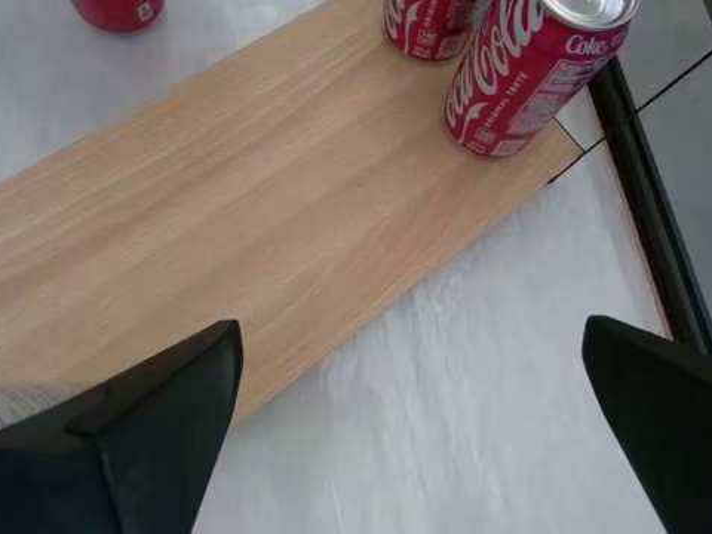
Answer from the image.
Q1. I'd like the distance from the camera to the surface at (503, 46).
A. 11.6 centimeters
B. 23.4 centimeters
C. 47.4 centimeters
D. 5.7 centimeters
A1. B

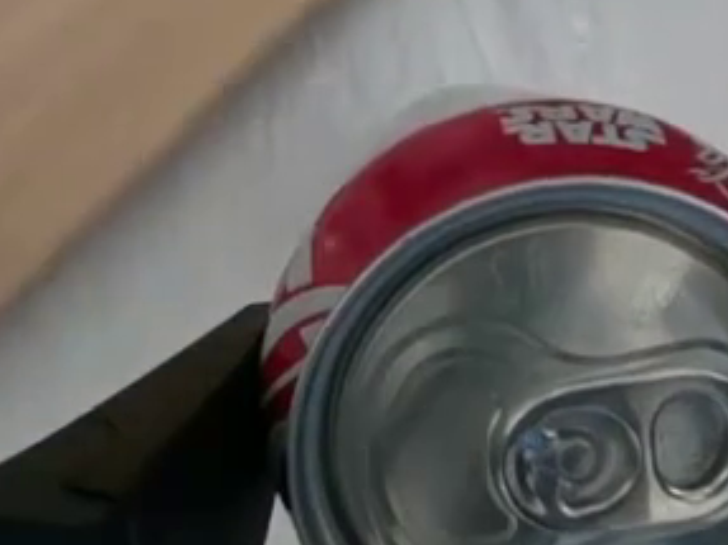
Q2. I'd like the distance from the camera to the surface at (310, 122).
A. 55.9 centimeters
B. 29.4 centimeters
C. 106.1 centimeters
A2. B

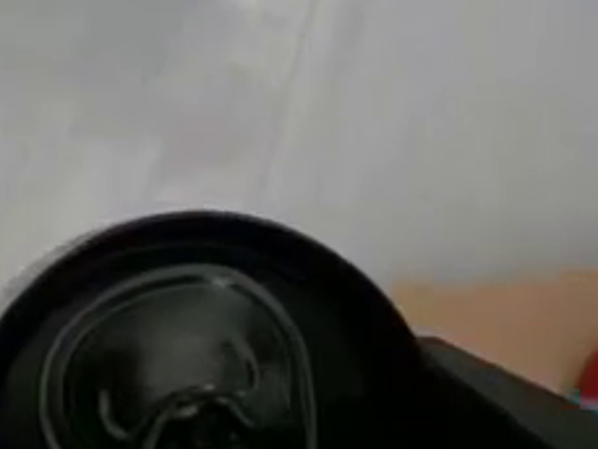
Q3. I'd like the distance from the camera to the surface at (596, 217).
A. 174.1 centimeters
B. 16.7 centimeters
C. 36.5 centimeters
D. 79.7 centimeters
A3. C

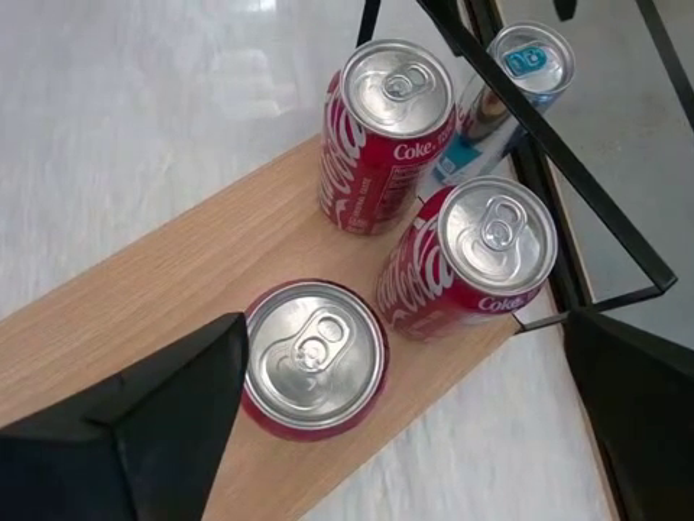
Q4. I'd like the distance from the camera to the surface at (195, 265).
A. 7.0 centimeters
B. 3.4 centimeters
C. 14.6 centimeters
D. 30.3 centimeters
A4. D

